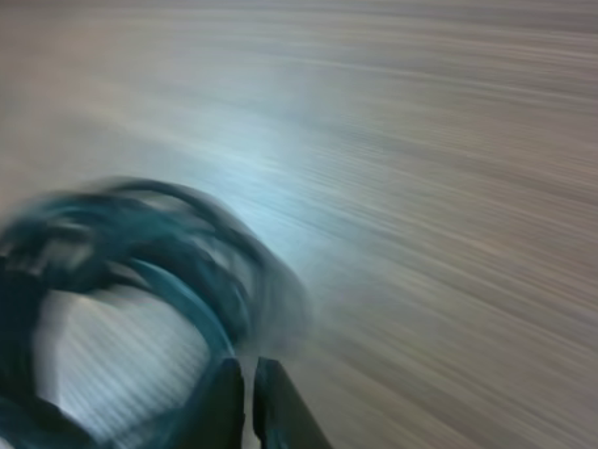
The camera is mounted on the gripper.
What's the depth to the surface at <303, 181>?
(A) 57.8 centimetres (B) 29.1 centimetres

B

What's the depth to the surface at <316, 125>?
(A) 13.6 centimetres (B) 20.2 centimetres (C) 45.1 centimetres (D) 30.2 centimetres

D

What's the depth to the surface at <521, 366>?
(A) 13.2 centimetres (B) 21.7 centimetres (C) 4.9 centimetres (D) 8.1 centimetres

B

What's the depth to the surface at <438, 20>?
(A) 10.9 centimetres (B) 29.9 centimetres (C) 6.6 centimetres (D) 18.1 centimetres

B

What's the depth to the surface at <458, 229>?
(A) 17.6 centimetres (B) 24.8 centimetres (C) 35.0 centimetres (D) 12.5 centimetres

B

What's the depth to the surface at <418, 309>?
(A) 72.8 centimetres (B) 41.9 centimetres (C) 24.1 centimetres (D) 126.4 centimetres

C

